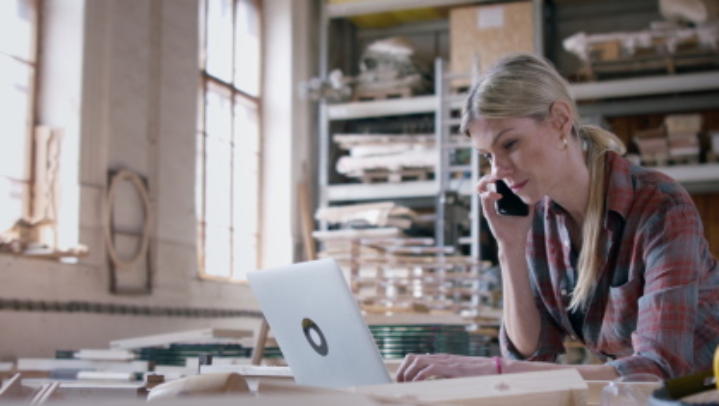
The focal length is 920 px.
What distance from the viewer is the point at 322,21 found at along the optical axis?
36.2ft

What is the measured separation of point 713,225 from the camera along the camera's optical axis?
10.1 meters

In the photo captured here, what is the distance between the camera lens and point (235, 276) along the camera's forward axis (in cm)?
988

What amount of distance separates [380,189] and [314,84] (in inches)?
54.3

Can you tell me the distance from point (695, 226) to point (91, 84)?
590cm

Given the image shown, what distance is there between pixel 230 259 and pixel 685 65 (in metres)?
5.27

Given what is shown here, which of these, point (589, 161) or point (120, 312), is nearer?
point (589, 161)

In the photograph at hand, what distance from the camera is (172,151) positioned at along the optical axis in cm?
835

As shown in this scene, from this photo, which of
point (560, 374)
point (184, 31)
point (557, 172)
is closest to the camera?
point (560, 374)

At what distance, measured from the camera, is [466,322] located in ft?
24.7

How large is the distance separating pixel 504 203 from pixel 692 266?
0.70 metres

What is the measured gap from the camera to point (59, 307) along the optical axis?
6.90 m

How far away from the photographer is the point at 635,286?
2502mm

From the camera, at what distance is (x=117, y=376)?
14.2 feet

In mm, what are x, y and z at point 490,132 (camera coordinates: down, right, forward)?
(-206, 385, 2697)

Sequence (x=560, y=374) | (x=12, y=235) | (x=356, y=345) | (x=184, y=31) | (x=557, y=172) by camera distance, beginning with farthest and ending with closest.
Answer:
1. (x=184, y=31)
2. (x=12, y=235)
3. (x=557, y=172)
4. (x=356, y=345)
5. (x=560, y=374)

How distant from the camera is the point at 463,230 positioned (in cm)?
1024

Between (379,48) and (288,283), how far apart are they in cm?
838

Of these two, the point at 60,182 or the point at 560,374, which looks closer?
the point at 560,374

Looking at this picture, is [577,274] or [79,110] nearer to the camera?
[577,274]

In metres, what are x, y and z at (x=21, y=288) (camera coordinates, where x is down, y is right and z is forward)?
(0.61, -2.40, 6.61)

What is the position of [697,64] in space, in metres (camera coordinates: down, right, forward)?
(-1.44, 3.51, 9.47)

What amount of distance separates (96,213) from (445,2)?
5004 mm
